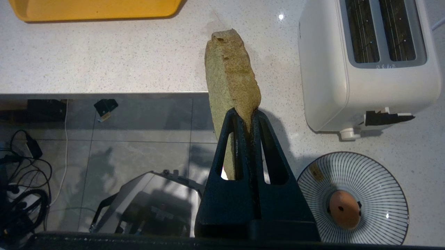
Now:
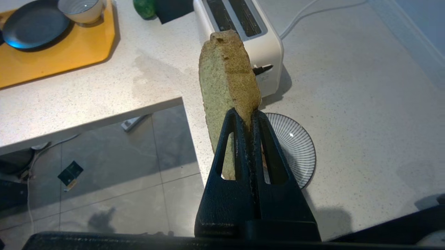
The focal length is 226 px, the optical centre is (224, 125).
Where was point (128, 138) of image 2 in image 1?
hidden
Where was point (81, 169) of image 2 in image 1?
[116, 104]
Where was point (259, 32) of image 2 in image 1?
[412, 58]
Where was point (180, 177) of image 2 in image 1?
[210, 142]
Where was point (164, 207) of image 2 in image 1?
[187, 165]
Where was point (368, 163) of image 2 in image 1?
out of view
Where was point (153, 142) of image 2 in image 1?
[191, 98]
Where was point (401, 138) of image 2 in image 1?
out of view
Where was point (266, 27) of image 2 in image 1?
[426, 54]
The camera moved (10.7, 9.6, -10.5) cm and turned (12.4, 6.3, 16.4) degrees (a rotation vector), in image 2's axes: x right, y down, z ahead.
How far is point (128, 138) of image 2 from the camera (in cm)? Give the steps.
Match in image 1: hidden, so can't triangulate
Depth ≈ 142.5 cm
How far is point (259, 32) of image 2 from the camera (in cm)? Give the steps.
Match in image 1: (412, 58)
Lens distortion: small
Without the rotation = (412, 58) rotated by (-12.4, -6.3, -16.4) degrees = (348, 71)
Shift in x = 348 - 259 = 89 px
Pixels from centre = 348 - 224 = 124 px
Depth = (focal length × move right - pixels from centre × move ahead) / shift = (226 × 10.7 - 124 × (-10.5)) / 89 = (2418.2 - (-1302)) / 89 = 3720.2 / 89 = 41.8 cm
